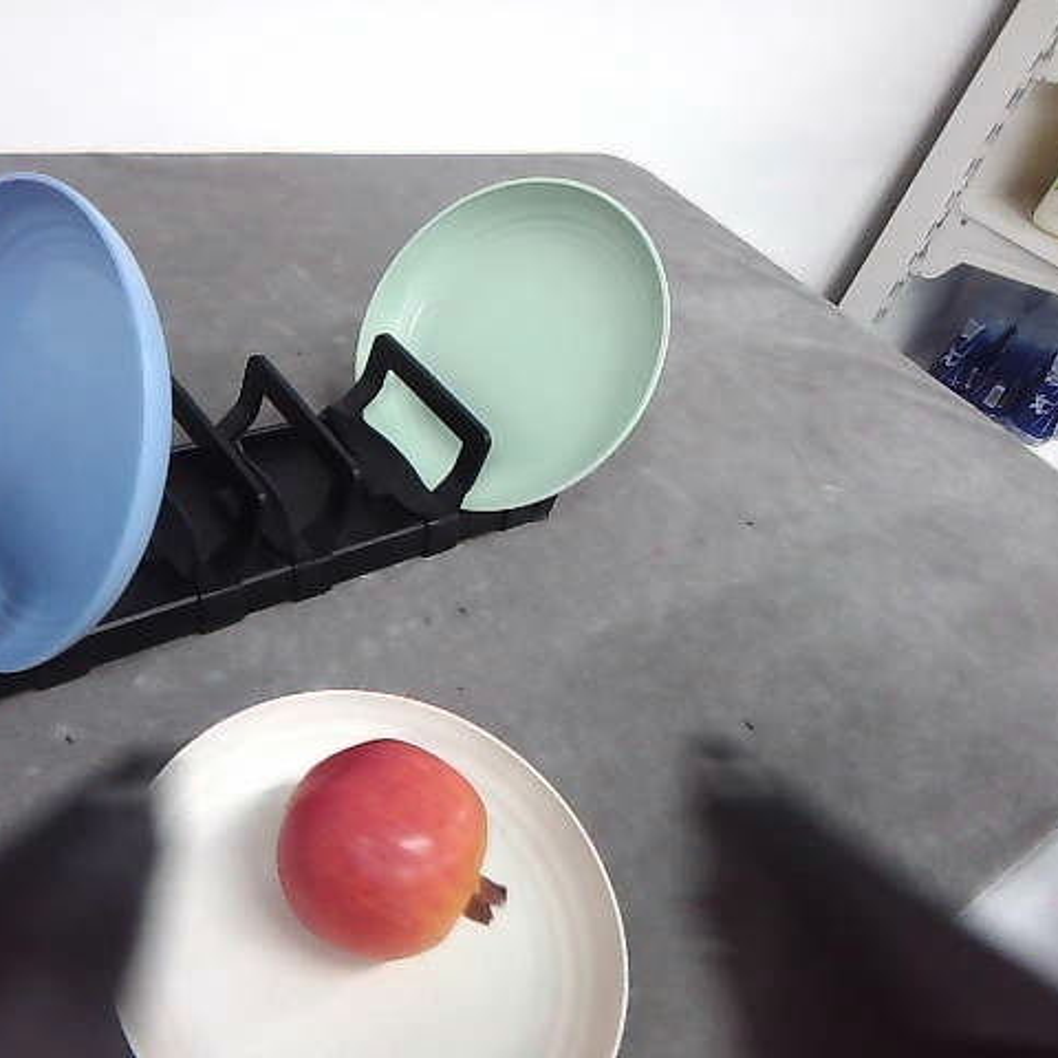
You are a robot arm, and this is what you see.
1. How about the pomegranate, does it exceed 7 inches across?
[1] No
[2] Yes
[1]
2. Okay, the white plate seen at [230, 975] versus the blue plate seen at [29, 397]: which one's closer to the camera?
[1] the white plate
[2] the blue plate
[1]
